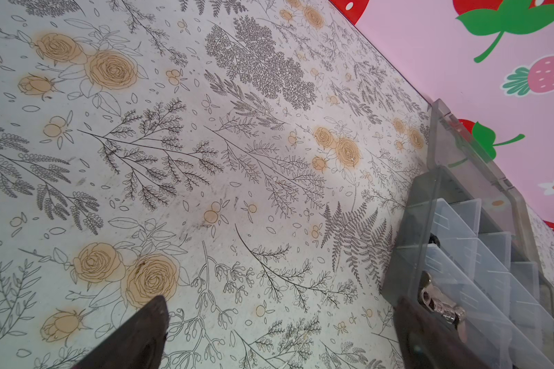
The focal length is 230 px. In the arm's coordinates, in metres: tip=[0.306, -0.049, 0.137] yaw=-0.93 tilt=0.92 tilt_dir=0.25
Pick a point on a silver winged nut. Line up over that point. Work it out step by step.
Silver winged nut: at (440, 304)
Where the gripper would land: (213, 289)
Error right in the image ≈ 0.282 m
Error up in the image ≈ -0.026 m
Image right, in the arm's axes = (cos(yaw), sin(yaw)) = (cos(-0.93), sin(-0.93)) = (0.598, -0.802)
Image up, in the arm's axes = (-sin(yaw), cos(yaw)) = (0.802, 0.598)
Move = error right * image right + error up * image up = 0.282 * (0.598, -0.802) + (-0.026) * (0.802, 0.598) = (0.148, -0.242) m
Target = tip + move = (0.306, -0.049) + (0.148, -0.242) = (0.454, -0.291) m
Distance to move = sqrt(0.148^2 + (-0.242)^2) = 0.284 m
Lined up before the move (within 0.02 m)? 0.284 >= 0.02, so no
